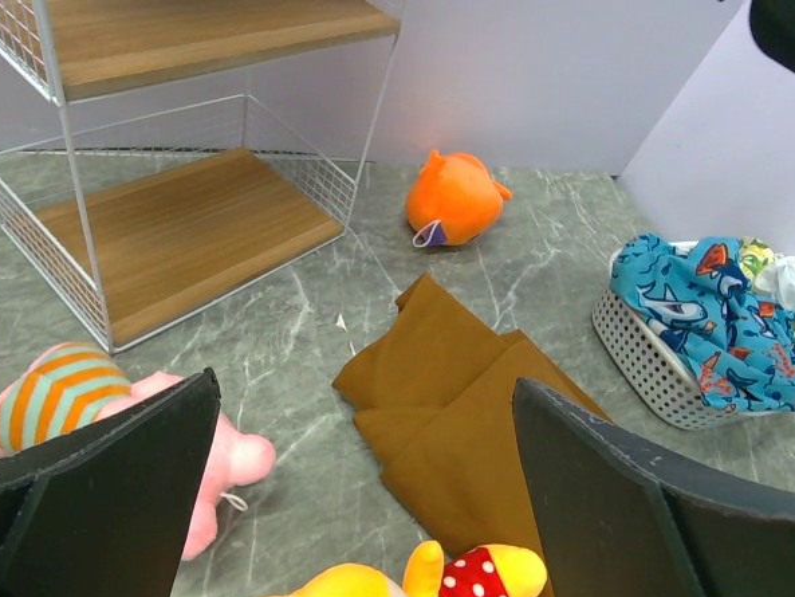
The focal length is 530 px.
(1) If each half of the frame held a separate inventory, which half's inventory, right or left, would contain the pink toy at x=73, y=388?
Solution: left
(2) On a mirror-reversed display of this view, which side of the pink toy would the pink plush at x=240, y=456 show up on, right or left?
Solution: left
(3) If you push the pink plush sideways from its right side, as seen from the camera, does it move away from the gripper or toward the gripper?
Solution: away from the gripper
